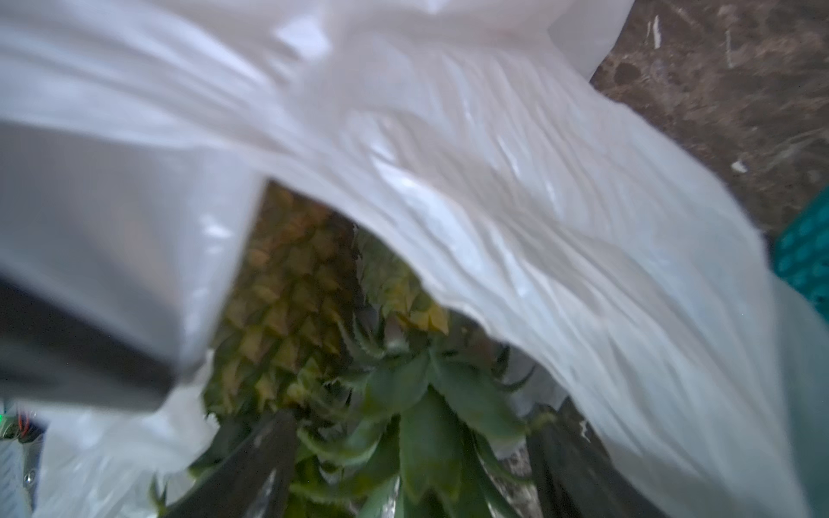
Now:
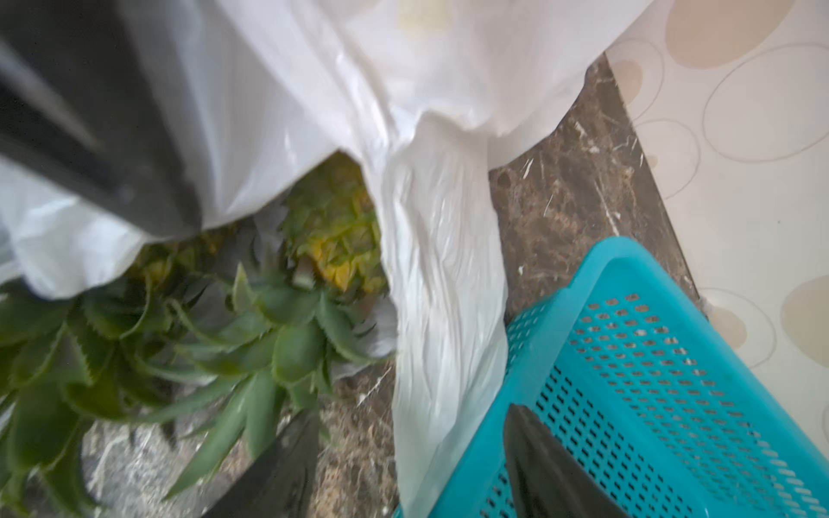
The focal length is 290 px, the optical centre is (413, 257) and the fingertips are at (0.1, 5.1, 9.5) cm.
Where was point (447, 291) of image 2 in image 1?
[611, 268]
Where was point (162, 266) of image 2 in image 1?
[296, 388]
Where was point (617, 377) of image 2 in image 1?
out of view
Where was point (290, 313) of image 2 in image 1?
[391, 395]
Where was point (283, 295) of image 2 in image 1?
[385, 372]
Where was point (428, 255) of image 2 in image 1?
[531, 228]
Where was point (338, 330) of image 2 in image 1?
[464, 393]
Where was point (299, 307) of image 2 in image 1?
[400, 382]
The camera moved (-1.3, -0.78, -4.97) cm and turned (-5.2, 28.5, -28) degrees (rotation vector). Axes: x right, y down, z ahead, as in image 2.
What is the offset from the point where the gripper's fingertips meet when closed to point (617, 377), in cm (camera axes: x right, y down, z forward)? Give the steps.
In image 1: out of view, so can't triangulate
Depth by eye: about 25.5 cm
Right of the camera: about 18.0 cm
Down from the camera: about 9.9 cm
From the fingertips = (right, down, depth) - fingertips = (18.0, 9.9, 25.5) - (0.1, 5.1, 9.5) = (17.9, 4.8, 16.0) cm
Between the fingers? no
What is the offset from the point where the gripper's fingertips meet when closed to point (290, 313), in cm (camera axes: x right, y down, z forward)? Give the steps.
In image 1: (391, 395)
Lens distortion: small
Corrected for the turn = (391, 395) rotated by (5.2, -28.5, 28) degrees = (161, 323)
Shift in x = 161 - 290 = -129 px
Pixels from centre = 161 - 413 = -252 px
Depth = (focal length * move right - pixels from centre * move ahead) / shift = (290 * (-1.3) - (-252) * (-4.97)) / (-129) = (-377 - 1252.44) / (-129) = -1629.44 / (-129) = 12.6 cm
Right of the camera = (x - centre x) * depth / focal length = (290 - 413) * 12.6 / 290 = -5.3 cm
Down from the camera = (y - centre y) * depth / focal length = (313 - 257) * 12.6 / 290 = 2.4 cm
From the fingertips = (right, down, depth) - fingertips = (-5.3, 2.4, 12.6) - (0.1, 5.1, 9.5) = (-5.4, -2.7, 3.1) cm
Between the fingers? no
